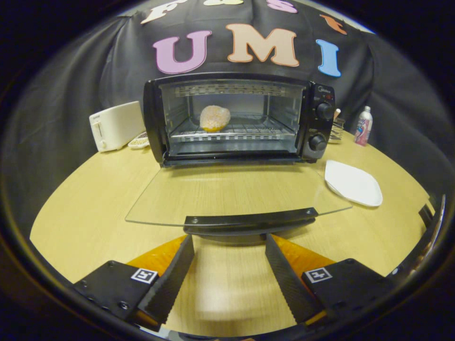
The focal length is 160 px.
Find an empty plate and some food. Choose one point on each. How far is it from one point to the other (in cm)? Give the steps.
Empty plate: pixel (352, 183), depth ~ 25.8 cm
Food: pixel (214, 118), depth ~ 26.7 cm
Offset in the image plane ~ 31.7 cm
Depth offset = 26.7 - 25.8 = 0.9 cm
Straight-line distance = sqrt(offset in the image plane**2 + depth offset**2) = sqrt(31.7**2 + 0.9**2) = 31.7 cm
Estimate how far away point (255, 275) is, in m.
0.13
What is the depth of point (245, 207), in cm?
22.5
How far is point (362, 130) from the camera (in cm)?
43.9
